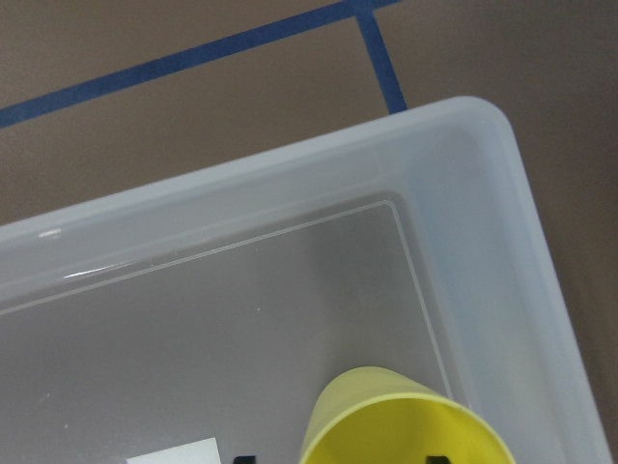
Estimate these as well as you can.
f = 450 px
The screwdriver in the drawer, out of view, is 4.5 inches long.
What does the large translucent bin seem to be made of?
It seems to be made of plastic.
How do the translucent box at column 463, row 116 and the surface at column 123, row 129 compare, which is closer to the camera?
The translucent box at column 463, row 116 is in front.
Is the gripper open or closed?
It looks open.
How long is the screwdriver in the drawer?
4.5 inches
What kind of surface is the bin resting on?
It is on a brown surface marked with blue lines.
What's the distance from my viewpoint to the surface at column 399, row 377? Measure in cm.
Somewhere near 21.6 cm.
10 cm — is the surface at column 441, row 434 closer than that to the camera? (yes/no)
No.
